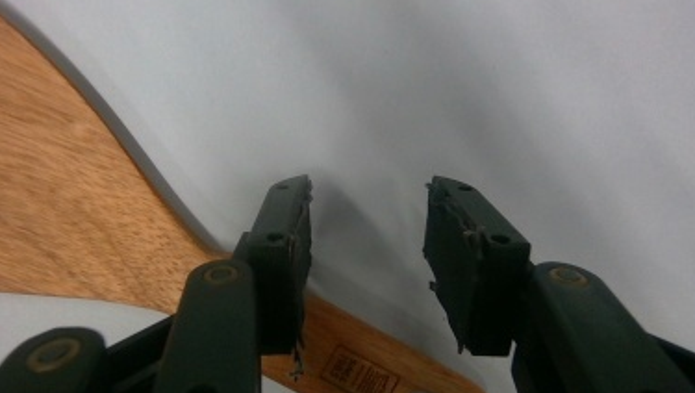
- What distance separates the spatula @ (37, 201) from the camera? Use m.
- Estimated at 0.104 metres.
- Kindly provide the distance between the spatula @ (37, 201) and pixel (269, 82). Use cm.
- It's about 7.1 centimetres.
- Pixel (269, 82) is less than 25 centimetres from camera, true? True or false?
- True.
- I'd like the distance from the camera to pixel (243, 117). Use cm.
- That's 11.3 centimetres.
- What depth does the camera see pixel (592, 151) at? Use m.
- I'd estimate 0.128 metres.
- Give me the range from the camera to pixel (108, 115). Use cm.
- Pixel (108, 115) sits about 10.9 centimetres away.
